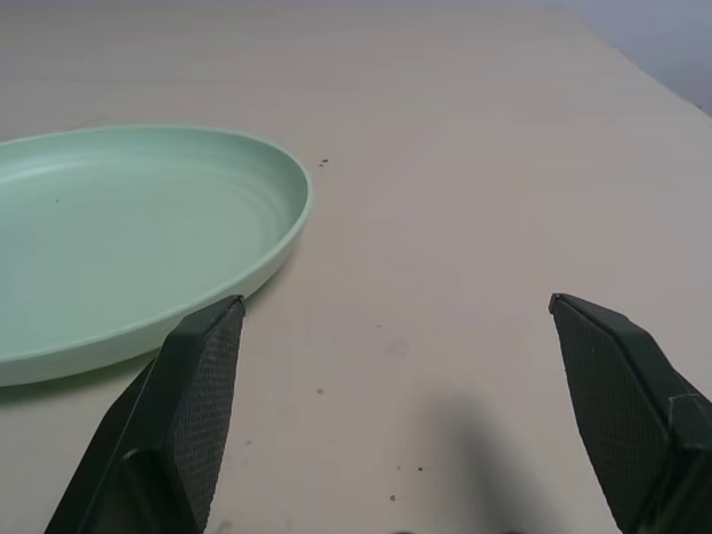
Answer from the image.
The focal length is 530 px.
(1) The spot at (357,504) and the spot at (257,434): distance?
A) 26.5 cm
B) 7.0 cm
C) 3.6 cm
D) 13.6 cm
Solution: C
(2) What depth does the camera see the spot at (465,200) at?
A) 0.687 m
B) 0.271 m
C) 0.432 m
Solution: B
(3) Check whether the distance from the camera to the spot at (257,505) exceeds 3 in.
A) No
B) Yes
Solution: B
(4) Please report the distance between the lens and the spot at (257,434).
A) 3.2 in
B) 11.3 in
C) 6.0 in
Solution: C
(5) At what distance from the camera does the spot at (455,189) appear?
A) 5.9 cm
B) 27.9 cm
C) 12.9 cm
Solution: B
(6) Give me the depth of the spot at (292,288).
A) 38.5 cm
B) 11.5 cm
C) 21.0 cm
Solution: C
